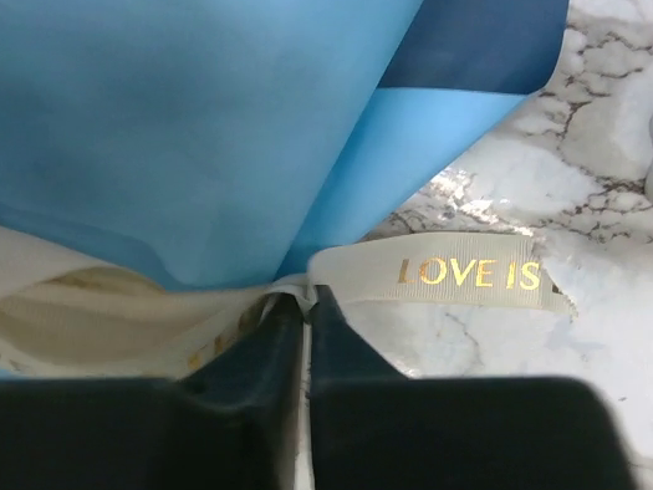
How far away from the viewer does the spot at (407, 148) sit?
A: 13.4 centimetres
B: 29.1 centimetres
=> A
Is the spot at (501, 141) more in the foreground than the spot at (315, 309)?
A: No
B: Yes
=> A
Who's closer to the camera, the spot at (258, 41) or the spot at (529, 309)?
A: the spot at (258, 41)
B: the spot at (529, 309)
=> A
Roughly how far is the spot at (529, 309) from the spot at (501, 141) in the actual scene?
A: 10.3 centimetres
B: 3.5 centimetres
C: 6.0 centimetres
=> C
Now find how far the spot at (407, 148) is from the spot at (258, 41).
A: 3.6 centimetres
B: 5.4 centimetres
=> B
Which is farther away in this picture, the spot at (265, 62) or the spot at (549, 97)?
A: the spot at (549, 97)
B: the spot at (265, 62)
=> A
